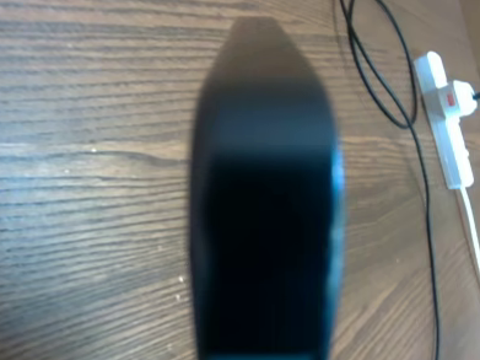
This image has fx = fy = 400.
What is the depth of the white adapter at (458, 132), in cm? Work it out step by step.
Actual size ≈ 20.3 cm
Opposite edges: (436, 53), (472, 182)
Size in pixels = √((472 − 436)² + (182 − 53)²) = 134 px
Depth = focal length × actual size ÷ size in pixels = 400 × 20.3 ÷ 134 = 60.6 cm
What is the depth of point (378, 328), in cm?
38.4
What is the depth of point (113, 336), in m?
0.20
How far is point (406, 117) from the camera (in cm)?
52.3
